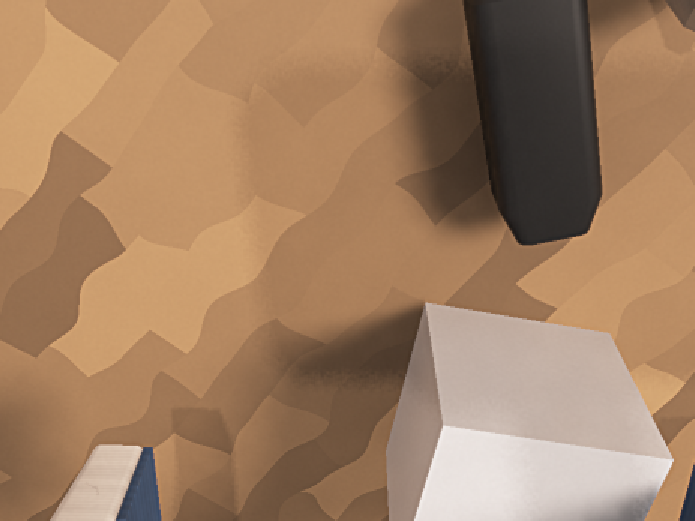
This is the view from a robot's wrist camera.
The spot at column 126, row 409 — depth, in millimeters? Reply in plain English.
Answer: About 146 millimeters from the camera.
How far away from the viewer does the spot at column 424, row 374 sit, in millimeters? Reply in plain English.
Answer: Around 126 millimeters.
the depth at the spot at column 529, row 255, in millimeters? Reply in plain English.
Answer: Maybe 131 millimeters.
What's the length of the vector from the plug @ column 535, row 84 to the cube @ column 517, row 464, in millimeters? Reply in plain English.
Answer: roughly 51 millimeters
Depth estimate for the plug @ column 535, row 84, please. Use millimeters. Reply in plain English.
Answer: Roughly 105 millimeters.
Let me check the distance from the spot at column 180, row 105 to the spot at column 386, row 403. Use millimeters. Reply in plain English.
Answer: Roughly 62 millimeters.
